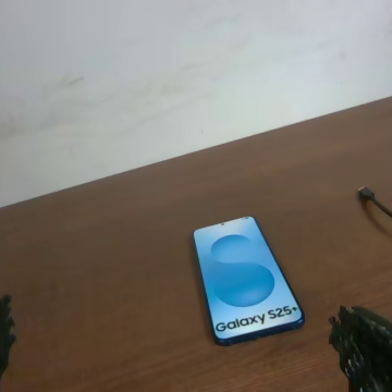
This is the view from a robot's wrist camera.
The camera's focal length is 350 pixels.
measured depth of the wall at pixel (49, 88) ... 55 centimeters
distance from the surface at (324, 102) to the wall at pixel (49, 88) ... 48 centimeters
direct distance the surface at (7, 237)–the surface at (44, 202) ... 10 centimeters
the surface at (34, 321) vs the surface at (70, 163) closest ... the surface at (34, 321)
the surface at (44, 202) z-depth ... 59 centimeters
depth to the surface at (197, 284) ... 35 centimeters
